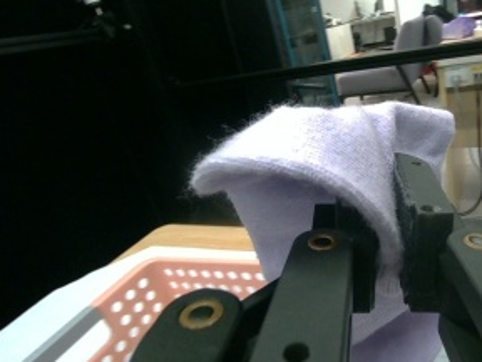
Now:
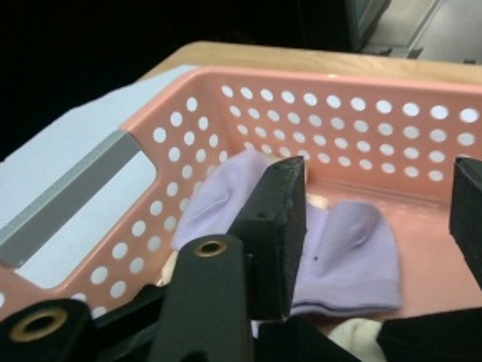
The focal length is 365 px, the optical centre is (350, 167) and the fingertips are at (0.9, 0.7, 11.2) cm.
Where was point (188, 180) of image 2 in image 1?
[134, 338]
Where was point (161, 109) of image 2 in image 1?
[120, 289]
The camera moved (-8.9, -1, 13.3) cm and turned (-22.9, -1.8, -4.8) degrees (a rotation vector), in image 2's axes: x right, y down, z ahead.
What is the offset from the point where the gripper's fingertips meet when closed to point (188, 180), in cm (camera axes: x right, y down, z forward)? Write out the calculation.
Same point in image 1: (134, 338)
Lens distortion: small, but there's too little parallax to triangulate reliably
Depth ~ 23.3 cm
Right of the camera = (x - centre x) * depth / focal length = (188 - 350) * 23.3 / 365 = -10.3 cm
Down from the camera = (y - centre y) * depth / focal length = (180 - 167) * 23.3 / 365 = 0.8 cm
From the fingertips = (right, down, depth) - fingertips = (-10.3, 0.8, 23.3) - (0.9, 0.7, 11.2) = (-11.2, 0.1, 12.1) cm
Would the fingertips close on that exact spot? no
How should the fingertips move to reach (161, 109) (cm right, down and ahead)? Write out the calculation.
Same point in image 1: (120, 289)
Lens distortion: small, but there's too little parallax to triangulate reliably
Depth ~ 21.1 cm
Right of the camera = (x - centre x) * depth / focal length = (161 - 350) * 21.1 / 365 = -10.9 cm
Down from the camera = (y - centre y) * depth / focal length = (109 - 167) * 21.1 / 365 = -3.4 cm
From the fingertips = (right, down, depth) - fingertips = (-10.9, -3.4, 21.1) - (0.9, 0.7, 11.2) = (-11.8, -4.1, 9.9) cm
Would the fingertips close on that exact spot? no
